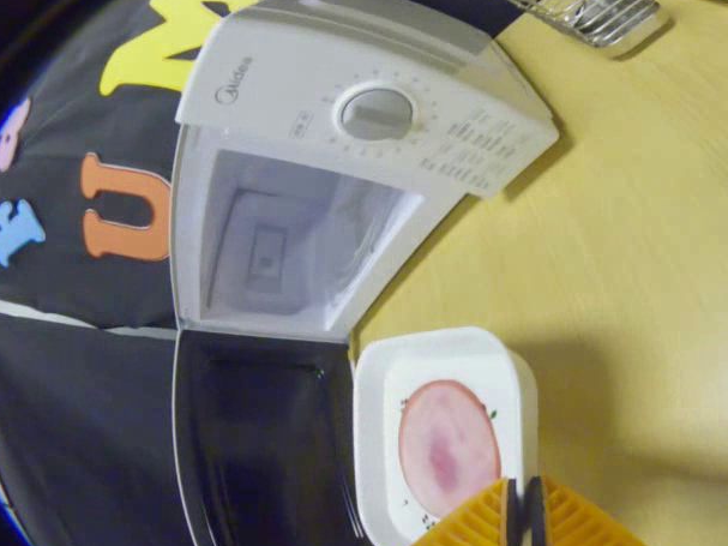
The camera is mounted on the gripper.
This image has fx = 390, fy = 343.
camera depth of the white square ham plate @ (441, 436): 0.176 m
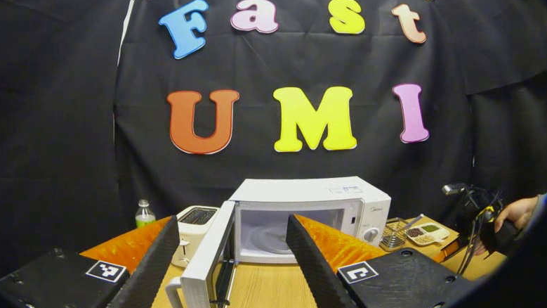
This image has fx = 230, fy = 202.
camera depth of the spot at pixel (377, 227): 0.499 m
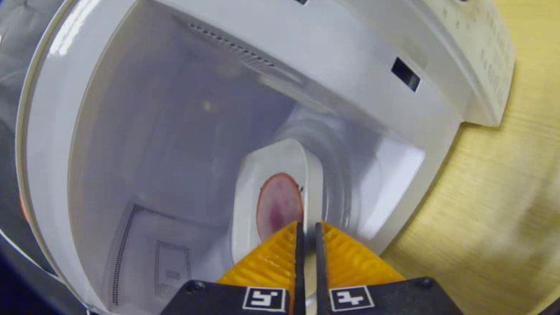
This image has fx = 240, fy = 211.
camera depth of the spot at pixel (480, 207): 0.108 m
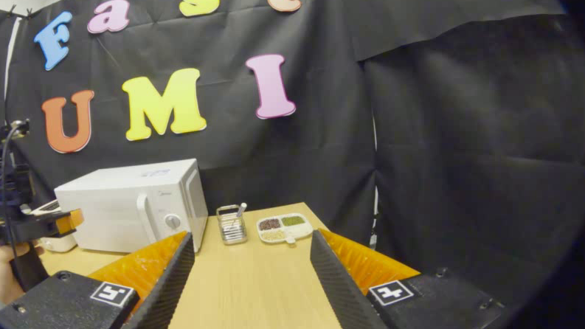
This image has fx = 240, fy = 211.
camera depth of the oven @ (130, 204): 0.477 m
